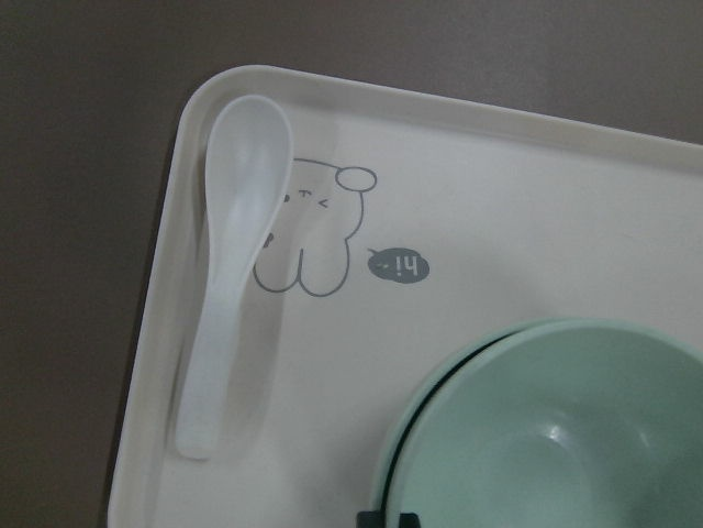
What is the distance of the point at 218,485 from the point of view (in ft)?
0.68

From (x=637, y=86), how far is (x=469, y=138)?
4.04 inches

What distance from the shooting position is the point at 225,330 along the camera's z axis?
0.20m

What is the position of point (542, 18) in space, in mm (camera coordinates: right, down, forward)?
(101, -132, 270)

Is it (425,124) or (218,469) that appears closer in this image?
(218,469)

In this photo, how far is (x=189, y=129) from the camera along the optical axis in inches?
8.78

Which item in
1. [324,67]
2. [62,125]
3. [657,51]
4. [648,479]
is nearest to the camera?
[648,479]

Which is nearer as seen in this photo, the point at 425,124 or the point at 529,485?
the point at 529,485

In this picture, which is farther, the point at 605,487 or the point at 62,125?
the point at 62,125

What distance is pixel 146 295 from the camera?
8.47 inches

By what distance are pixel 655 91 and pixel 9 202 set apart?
0.32 meters

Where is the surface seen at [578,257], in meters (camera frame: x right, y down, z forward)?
(0.110, -0.004, 0.248)

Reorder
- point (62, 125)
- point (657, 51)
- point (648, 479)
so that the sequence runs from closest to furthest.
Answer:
point (648, 479) → point (62, 125) → point (657, 51)

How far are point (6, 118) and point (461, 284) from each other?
0.702ft

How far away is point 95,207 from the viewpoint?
0.22m

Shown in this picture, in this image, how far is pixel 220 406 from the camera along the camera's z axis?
0.20 m

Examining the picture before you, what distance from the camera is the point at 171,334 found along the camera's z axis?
0.697ft

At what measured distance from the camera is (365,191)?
23.8 cm

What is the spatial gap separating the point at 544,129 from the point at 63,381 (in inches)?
9.62

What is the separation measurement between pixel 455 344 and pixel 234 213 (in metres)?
0.11

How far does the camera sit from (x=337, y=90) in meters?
0.24

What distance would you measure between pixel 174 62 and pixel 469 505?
0.753 feet

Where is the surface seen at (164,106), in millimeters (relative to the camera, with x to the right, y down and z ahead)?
(-85, -73, 231)
